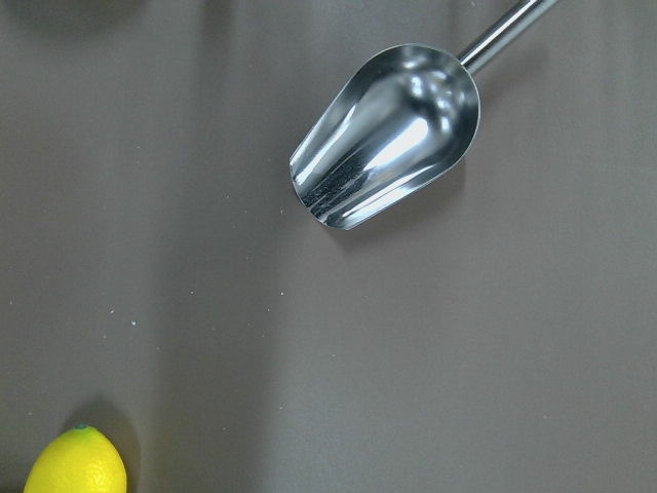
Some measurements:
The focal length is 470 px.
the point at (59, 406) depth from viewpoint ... 366 millimetres
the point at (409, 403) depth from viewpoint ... 357 millimetres
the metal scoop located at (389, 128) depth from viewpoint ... 342 millimetres
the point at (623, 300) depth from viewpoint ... 356 millimetres
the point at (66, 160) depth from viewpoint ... 377 millimetres
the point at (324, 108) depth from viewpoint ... 373 millimetres
